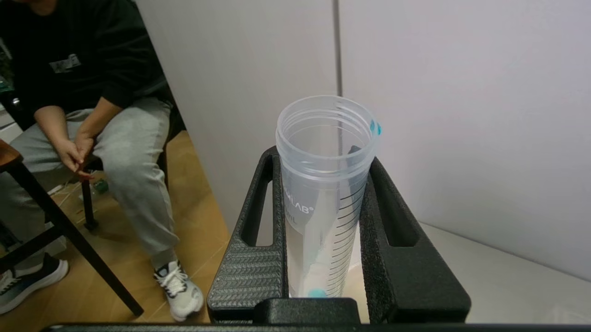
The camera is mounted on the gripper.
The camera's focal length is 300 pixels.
1. I'd like the distance from the camera to the spot at pixel (455, 152).
The camera is 28.6 cm from the spot at pixel (455, 152).
2. Does the camera see the spot at pixel (152, 104) at a greater distance than the spot at pixel (104, 202)?
No
3. How much distance separates the camera from the spot at pixel (546, 242)?
The spot at pixel (546, 242) sits about 28.0 cm away.
4. Say the depth of the spot at pixel (305, 25).
30.9 cm or so.
5. How far back from the lens is the spot at pixel (562, 174)?
Close to 23.8 cm.
6. At what distance from the camera does the spot at pixel (280, 94) appear?
Roughly 39.8 cm.
7. How far does the spot at pixel (280, 94) sit from the spot at pixel (152, 104)?
Just about 84.0 cm.
8. Calculate the distance from the spot at pixel (305, 25) to the spot at pixel (562, 174).
Straight line: 26.4 cm.
